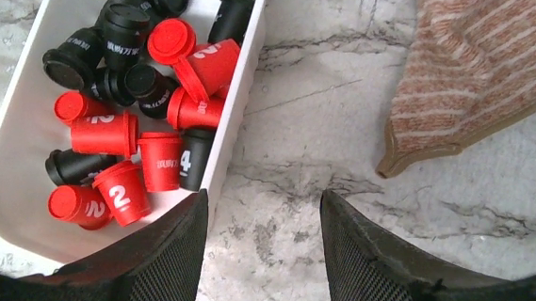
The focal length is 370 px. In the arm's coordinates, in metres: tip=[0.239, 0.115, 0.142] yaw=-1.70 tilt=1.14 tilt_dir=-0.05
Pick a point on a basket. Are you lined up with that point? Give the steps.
Basket: at (23, 118)
Going straight down, the gripper lands at: (292, 225)
Gap right in the picture ≈ -0.188 m
Gap up in the picture ≈ 0.074 m
Picture right, in the arm's axes = (cos(yaw), sin(yaw)) = (cos(-1.70), sin(-1.70)) = (-0.129, -0.992)
Picture up, in the arm's axes = (-sin(yaw), cos(yaw)) = (0.992, -0.129)
Move = gap right · picture right + gap up · picture up = -0.188 · (-0.129, -0.992) + 0.074 · (0.992, -0.129) = (0.098, 0.177) m
Target = tip + move = (0.239, 0.115) + (0.098, 0.177) = (0.337, 0.292) m
Distance to move = √(0.098² + 0.177²) = 0.202 m
Lined up (within 0.02 m)? 0.202 ≥ 0.02, so no
